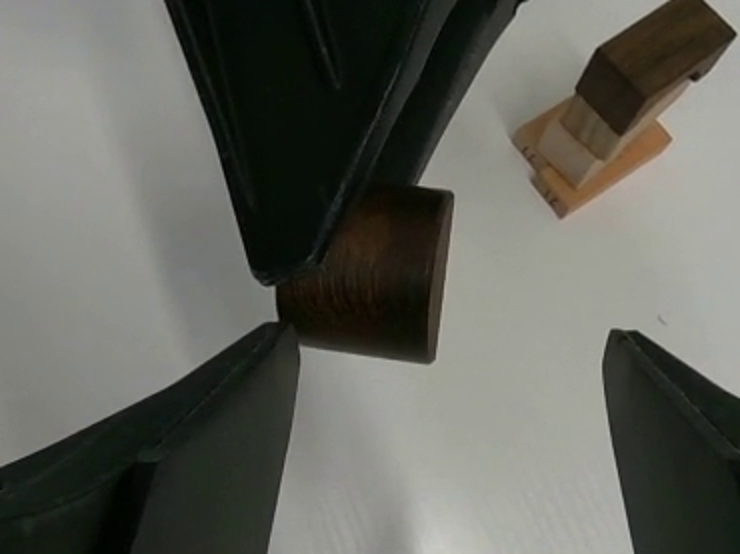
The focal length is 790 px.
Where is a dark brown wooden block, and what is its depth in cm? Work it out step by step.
Location: (673, 47)
Opposite edges: (590, 107), (716, 12)
Apparent size = √((716 - 590)² + (107 - 12)²) = 158 px
Physical size ≈ 6.6 cm
Depth = focal length · physical size / apparent size = 790 · 6.6 / 158 = 33.0 cm
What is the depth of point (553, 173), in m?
0.390
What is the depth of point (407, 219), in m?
0.147
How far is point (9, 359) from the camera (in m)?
0.323
